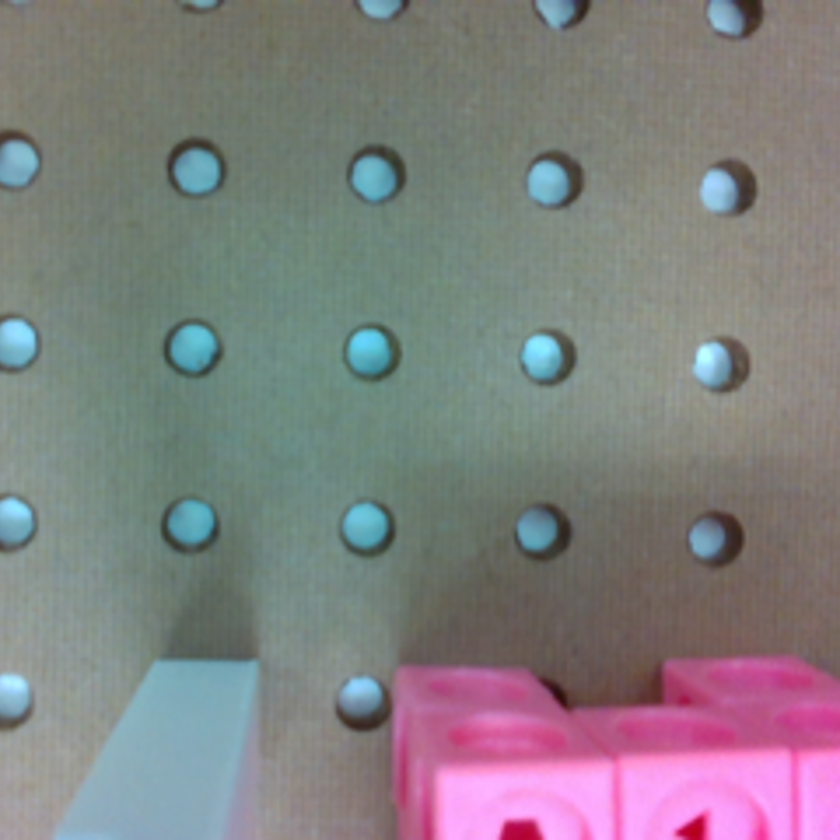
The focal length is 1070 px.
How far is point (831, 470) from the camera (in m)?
0.158
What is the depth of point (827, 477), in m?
0.158
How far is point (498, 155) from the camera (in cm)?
15.3
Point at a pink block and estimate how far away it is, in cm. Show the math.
Pixel: (701, 778)
Opposite edges: (617, 773), (789, 773)
Size in pixels = 789 - 617 = 172 px
True size ≈ 1.9 cm
Distance from the camera = focal length * true size / size in pixels = 1070 * 1.9 / 172 = 11.8 cm
